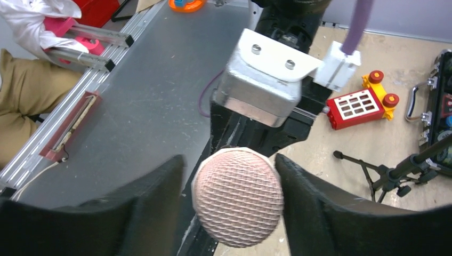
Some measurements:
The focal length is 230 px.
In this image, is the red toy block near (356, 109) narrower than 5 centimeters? no
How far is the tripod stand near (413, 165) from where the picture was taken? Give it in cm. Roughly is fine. Estimated at 30 centimeters.
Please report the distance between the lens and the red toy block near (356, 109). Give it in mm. 485 millimeters, roughly.
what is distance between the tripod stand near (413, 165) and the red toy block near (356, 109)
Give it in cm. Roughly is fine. It comes to 21 centimeters.
